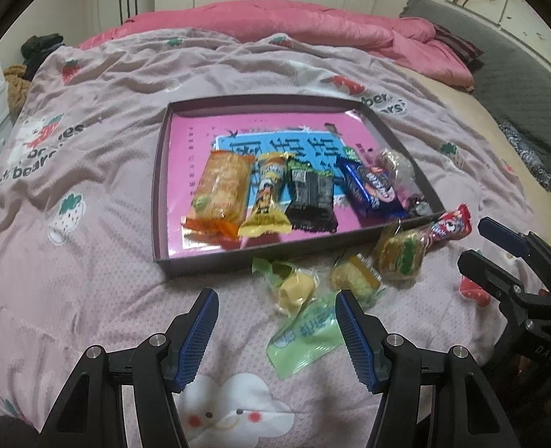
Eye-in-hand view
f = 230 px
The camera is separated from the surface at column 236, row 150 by 10 in.
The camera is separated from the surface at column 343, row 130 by 12 in.
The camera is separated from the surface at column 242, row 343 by 6 in.
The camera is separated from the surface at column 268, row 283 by 7 in.
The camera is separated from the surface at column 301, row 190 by 8 in.
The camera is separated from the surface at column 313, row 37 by 22 in.
